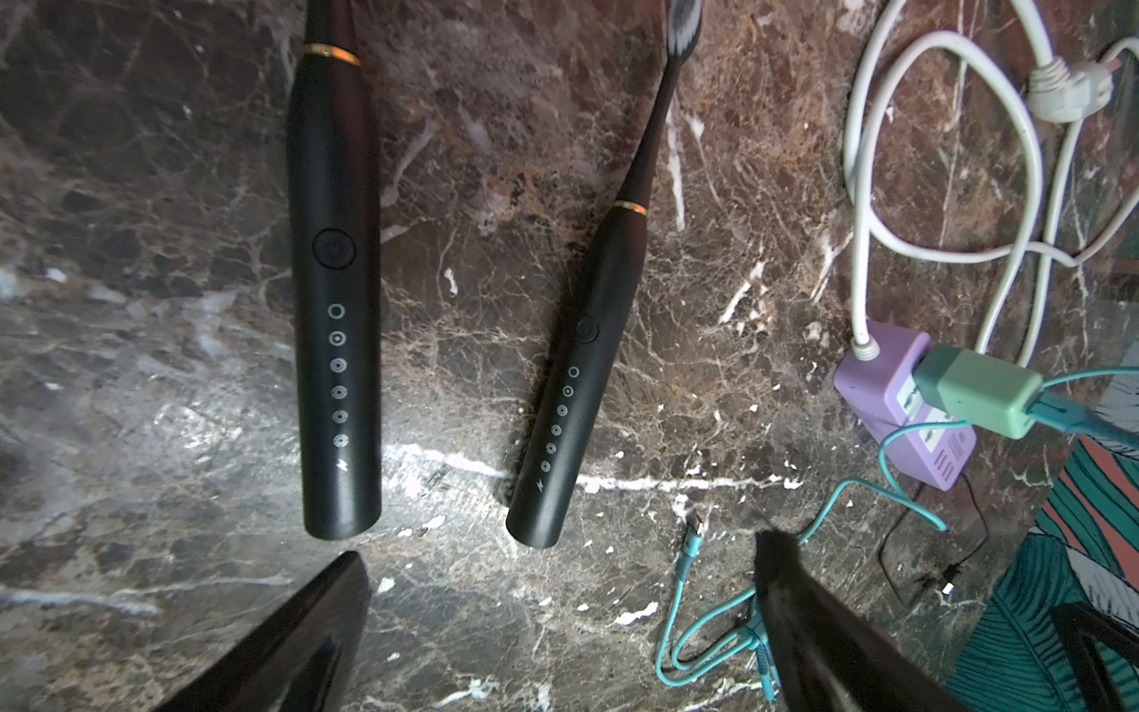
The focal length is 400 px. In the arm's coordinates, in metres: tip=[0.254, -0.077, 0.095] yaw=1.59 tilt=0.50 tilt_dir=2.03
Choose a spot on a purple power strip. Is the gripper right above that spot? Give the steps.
Purple power strip: at (875, 384)
Going straight down, the gripper lands at: (471, 426)
Offset right in the image ≈ 0.243 m
Offset up in the image ≈ -0.013 m (measured in the arm's xy plane; from this camera angle, the point appears above the landing spot)
Image right, in the arm's axes = (cos(yaw), sin(yaw)) = (cos(1.59), sin(1.59)) = (-0.019, 1.000)
Image up, in the arm's axes = (-sin(yaw), cos(yaw)) = (-1.000, -0.019)
Move = offset right × image right + offset up × image up = 0.243 × (-0.019, 1.000) + (-0.013) × (-1.000, -0.019) = (0.008, 0.243) m
Target = tip + move = (0.254, -0.077) + (0.008, 0.243) = (0.262, 0.166) m
Distance to move = √(0.008² + 0.243²) = 0.243 m
Lined up (within 0.02 m)? 0.243 ≥ 0.02, so no
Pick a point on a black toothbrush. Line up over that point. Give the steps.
Black toothbrush: at (587, 345)
Going straight down, the gripper lands at: (471, 426)
Offset right in the image ≈ 0.042 m
Offset up in the image ≈ 0.033 m
Image right, in the arm's axes = (cos(yaw), sin(yaw)) = (cos(1.59), sin(1.59)) = (-0.019, 1.000)
Image up, in the arm's axes = (-sin(yaw), cos(yaw)) = (-1.000, -0.019)
Move = offset right × image right + offset up × image up = 0.042 × (-0.019, 1.000) + 0.033 × (-1.000, -0.019) = (-0.034, 0.041) m
Target = tip + move = (0.254, -0.077) + (-0.034, 0.041) = (0.220, -0.036) m
Distance to move = √((-0.034)² + 0.041²) = 0.053 m
Already lined up (within 0.02 m)? 0.053 ≥ 0.02, so no
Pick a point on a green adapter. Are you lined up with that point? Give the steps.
Green adapter: at (982, 389)
Going straight down, the gripper lands at: (471, 426)
Offset right in the image ≈ 0.265 m
Offset up in the image ≈ -0.006 m (measured in the arm's xy plane; from this camera angle, the point appears above the landing spot)
Image right, in the arm's axes = (cos(yaw), sin(yaw)) = (cos(1.59), sin(1.59)) = (-0.019, 1.000)
Image up, in the arm's axes = (-sin(yaw), cos(yaw)) = (-1.000, -0.019)
Move = offset right × image right + offset up × image up = 0.265 × (-0.019, 1.000) + (-0.006) × (-1.000, -0.019) = (0.001, 0.265) m
Target = tip + move = (0.254, -0.077) + (0.001, 0.265) = (0.255, 0.188) m
Distance to move = √(0.001² + 0.265²) = 0.265 m
Lined up (within 0.02 m)? 0.265 ≥ 0.02, so no
